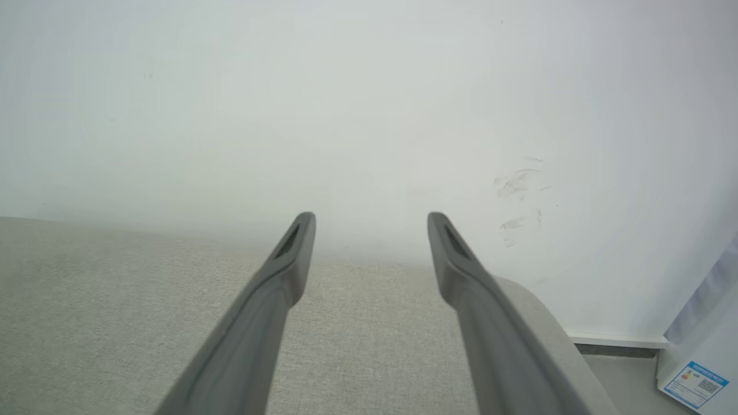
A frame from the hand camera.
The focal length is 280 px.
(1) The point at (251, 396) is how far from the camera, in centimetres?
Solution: 5.6 cm.
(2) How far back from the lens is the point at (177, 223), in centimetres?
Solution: Approximately 63.7 cm.
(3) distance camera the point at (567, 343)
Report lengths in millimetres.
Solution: Maybe 364 mm.
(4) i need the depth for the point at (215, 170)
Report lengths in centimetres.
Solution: Depth: 58.3 cm.
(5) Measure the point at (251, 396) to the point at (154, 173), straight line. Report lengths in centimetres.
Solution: The distance is about 70.0 cm.
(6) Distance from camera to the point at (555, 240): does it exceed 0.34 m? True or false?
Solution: True.
